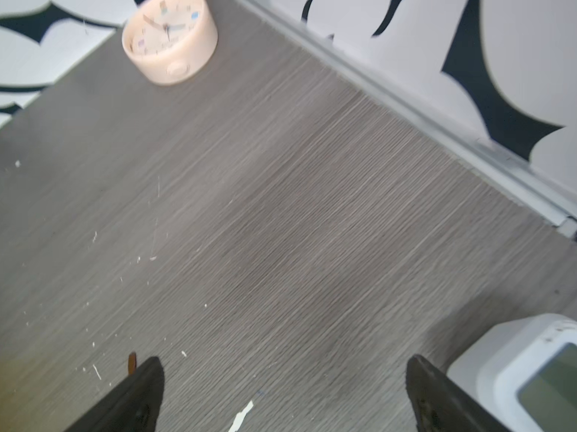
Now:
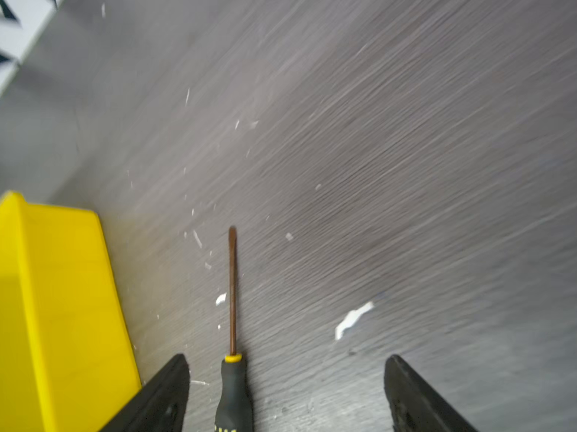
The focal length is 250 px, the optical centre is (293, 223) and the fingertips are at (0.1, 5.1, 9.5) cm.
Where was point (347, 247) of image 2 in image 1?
[230, 355]
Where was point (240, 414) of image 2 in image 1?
out of view
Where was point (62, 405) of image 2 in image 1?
out of view
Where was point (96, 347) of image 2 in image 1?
out of view
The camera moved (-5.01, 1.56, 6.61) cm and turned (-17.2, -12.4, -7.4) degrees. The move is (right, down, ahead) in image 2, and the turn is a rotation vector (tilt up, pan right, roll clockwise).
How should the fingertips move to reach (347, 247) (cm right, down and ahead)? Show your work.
In image 1: (230, 355)
Lens distortion: small
Without the rotation = (230, 355) rotated by (17.2, 12.4, 7.4) degrees = (279, 263)
Parallax in x = 279 - 347 = -68 px
Pixels from centre = 279 - 293 = -14 px
Depth = (focal length * move right - pixels from centre * move ahead) / parallax = (250 * (-5.01) - (-14) * 6.61) / (-68) = (-1252.5 - (-92.54)) / (-68) = -1159.96 / (-68) = 17.1 cm
Right of the camera = (x - centre x) * depth / focal length = (347 - 293) * 17.1 / 250 = 3.7 cm
Down from the camera = (y - centre y) * depth / focal length = (247 - 223) * 17.1 / 250 = 1.6 cm
Offset = (right, down, depth) - fingertips = (3.7, 1.6, 17.1) - (0.1, 5.1, 9.5) = (3.6, -3.5, 7.6) cm
Between the fingers? no
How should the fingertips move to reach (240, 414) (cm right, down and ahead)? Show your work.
In image 1: out of view, so can't triangulate
Depth ~ 18.3 cm
Right of the camera ~ -3.9 cm
Down from the camera ~ 13.1 cm
Offset = (right, down, depth) - fingertips = (-3.9, 13.1, 18.3) - (0.1, 5.1, 9.5) = (-4.0, 8.0, 8.8) cm
Between the fingers? no
